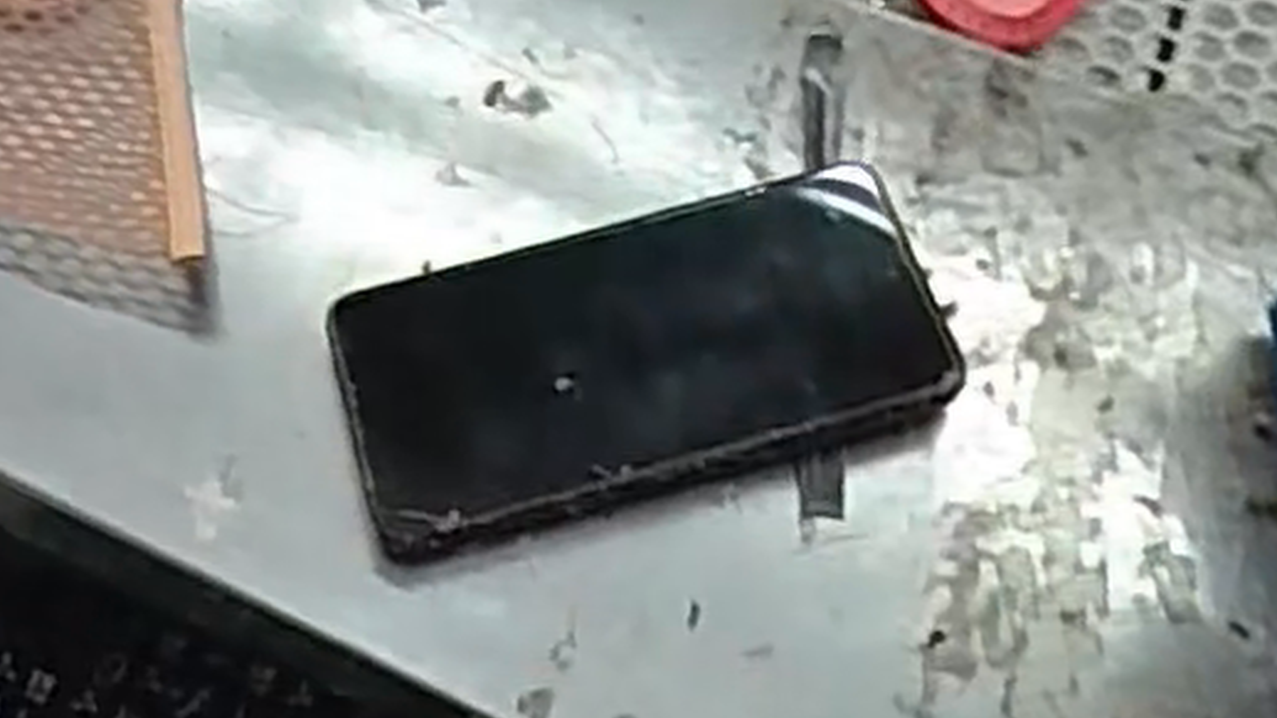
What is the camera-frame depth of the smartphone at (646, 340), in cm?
42.6
